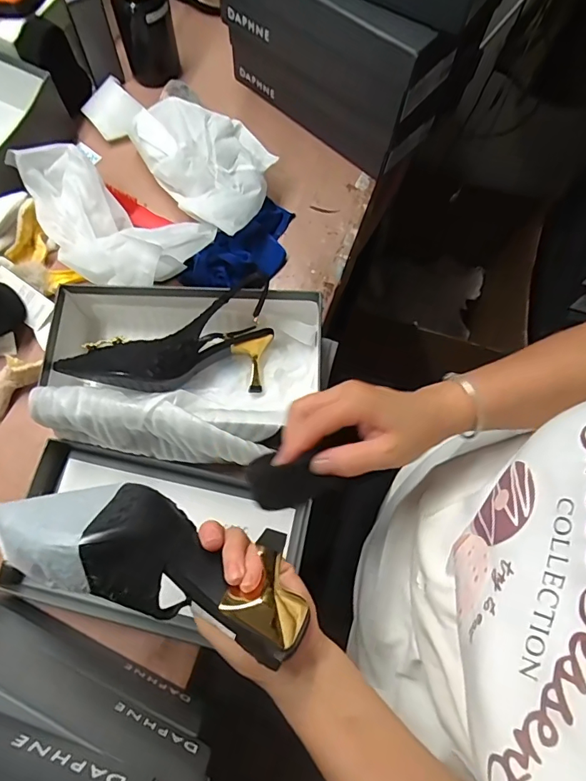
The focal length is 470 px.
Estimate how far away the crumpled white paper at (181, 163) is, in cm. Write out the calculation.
Opposite edges: (110, 77), (255, 215)
Actual size ~ 27.6 cm
Size in pixels = sqrt((255 - 110)**2 + (215 - 77)**2) = 200 px
Depth = focal length * actual size / size in pixels = 470 * 27.6 / 200 = 64.9 cm
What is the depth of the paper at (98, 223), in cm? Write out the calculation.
Opposite edges: (5, 159), (184, 264)
Actual size ~ 25.2 cm
Size in pixels = sqrt((184 - 5)**2 + (264 - 159)**2) = 208 px
Depth = focal length * actual size / size in pixels = 470 * 25.2 / 208 = 56.9 cm
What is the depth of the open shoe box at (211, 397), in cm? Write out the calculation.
Opposite edges: (42, 373), (321, 382)
Actual size ~ 31.4 cm
Size in pixels = sqrt((321 - 42)**2 + (382 - 373)**2) = 279 px
Depth = focal length * actual size / size in pixels = 470 * 31.4 / 279 = 52.9 cm
